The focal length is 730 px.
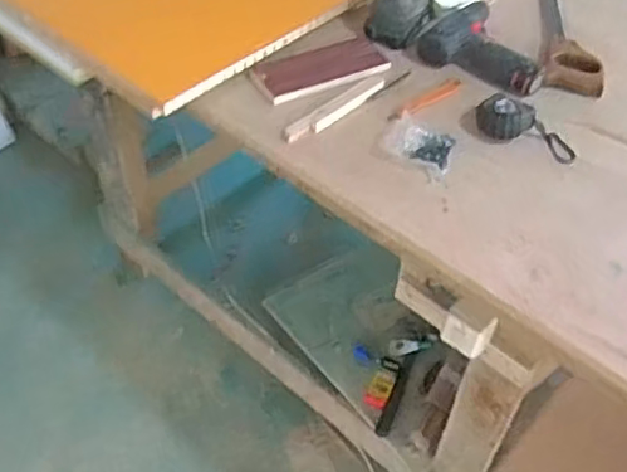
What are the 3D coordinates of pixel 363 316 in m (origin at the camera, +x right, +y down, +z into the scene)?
(0.109, 0.174, 1.583)

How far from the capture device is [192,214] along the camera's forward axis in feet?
5.527

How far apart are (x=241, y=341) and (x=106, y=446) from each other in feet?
1.180

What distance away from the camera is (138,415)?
1605 millimetres

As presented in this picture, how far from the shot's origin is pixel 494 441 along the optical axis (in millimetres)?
1162

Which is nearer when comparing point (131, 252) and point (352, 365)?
point (352, 365)

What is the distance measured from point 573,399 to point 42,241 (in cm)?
139.0

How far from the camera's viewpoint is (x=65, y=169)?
6.609 ft

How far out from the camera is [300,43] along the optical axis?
1.127 meters

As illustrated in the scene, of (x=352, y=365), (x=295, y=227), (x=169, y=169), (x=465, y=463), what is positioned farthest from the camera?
(x=295, y=227)

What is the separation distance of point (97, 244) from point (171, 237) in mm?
291

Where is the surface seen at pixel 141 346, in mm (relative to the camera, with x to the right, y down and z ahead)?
(-404, 260, 1715)

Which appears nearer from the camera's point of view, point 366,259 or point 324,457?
point 324,457

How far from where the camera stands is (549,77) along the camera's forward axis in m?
1.101

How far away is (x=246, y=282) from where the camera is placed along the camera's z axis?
1900mm

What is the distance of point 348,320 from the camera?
61.71 inches

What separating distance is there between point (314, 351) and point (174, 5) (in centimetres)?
71.5

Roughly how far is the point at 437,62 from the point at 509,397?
50.4 cm

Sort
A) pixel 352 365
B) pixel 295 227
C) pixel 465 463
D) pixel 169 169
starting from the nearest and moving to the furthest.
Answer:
pixel 465 463 → pixel 352 365 → pixel 169 169 → pixel 295 227

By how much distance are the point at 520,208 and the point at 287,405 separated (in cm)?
84.3

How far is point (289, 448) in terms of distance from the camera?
153.9 cm

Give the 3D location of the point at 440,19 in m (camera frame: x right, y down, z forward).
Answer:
(0.199, -0.339, 1.150)

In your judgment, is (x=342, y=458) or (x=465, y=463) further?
(x=342, y=458)
